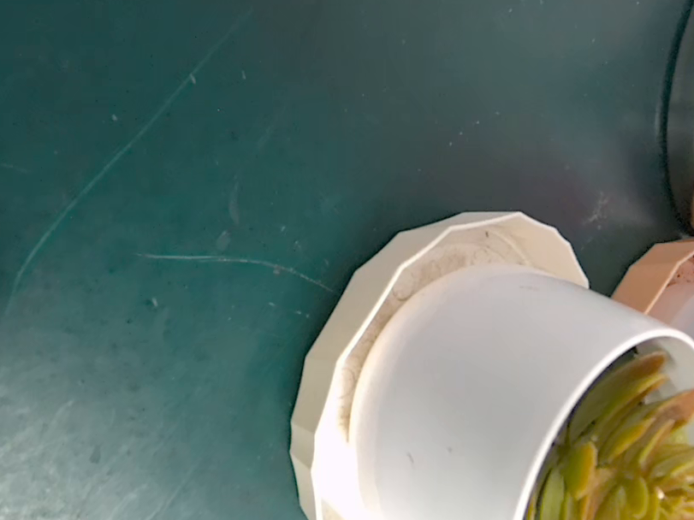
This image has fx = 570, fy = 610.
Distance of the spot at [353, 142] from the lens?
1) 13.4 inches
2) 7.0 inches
2) 7.0 inches
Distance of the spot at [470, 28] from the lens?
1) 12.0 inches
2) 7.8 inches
2) 7.8 inches
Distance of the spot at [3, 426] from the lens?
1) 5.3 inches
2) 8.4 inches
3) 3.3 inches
1) 5.3 inches
